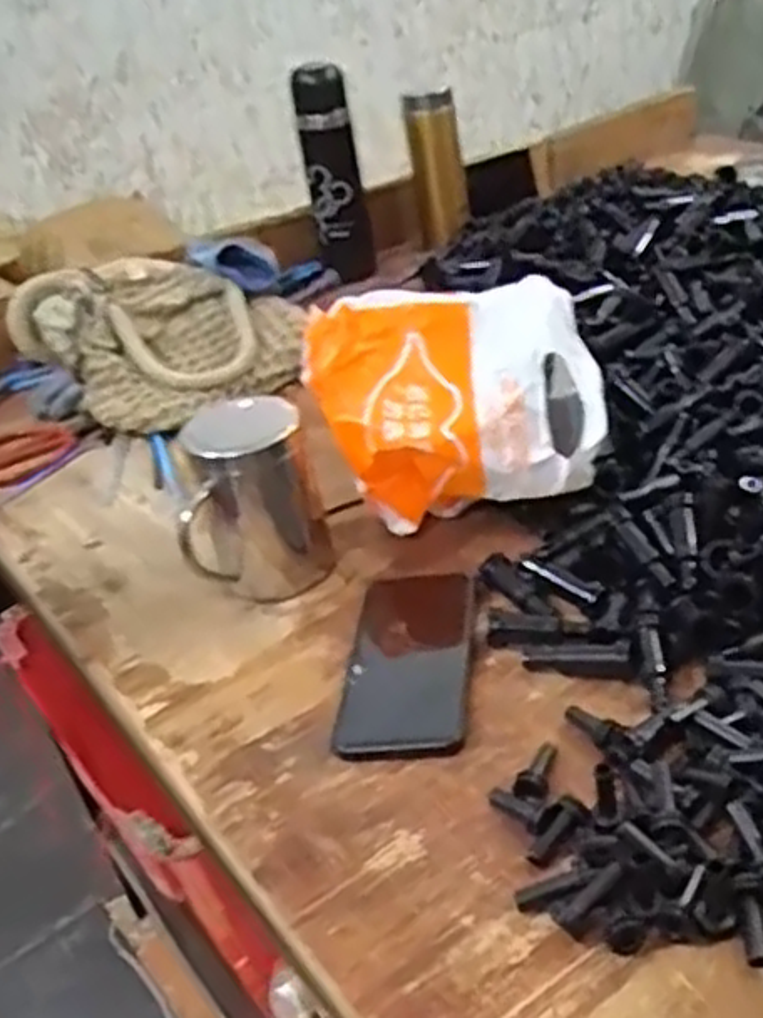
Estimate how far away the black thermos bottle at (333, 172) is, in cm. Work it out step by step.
Edge pixels: (313, 61), (353, 282)
Physical span: about 25.3 cm
Span in the image = sqrt((353 - 313)^2 + (282 - 61)^2) = 225 px
Focal length: about 1050 px
Distance = focal length * physical span / span in the image = 1050 * 25.3 / 225 = 118.1 cm
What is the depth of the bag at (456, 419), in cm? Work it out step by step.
Edge pixels: (328, 430), (595, 360)
Physical span: about 19.5 cm
Span in the image = sqrt((595 - 328)^2 + (430 - 360)^2) = 276 px
Distance = focal length * physical span / span in the image = 1050 * 19.5 / 276 = 74.2 cm
